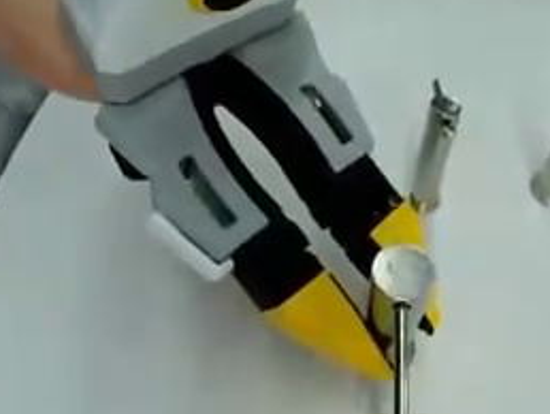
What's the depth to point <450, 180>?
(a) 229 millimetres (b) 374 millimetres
a
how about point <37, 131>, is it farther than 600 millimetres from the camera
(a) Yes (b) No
b
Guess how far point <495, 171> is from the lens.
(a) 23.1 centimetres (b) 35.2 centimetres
a
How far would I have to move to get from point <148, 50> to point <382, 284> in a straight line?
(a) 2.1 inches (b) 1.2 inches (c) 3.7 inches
c
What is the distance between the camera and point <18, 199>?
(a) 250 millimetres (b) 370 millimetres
a
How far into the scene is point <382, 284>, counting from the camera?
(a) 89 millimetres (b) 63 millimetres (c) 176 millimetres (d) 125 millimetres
d
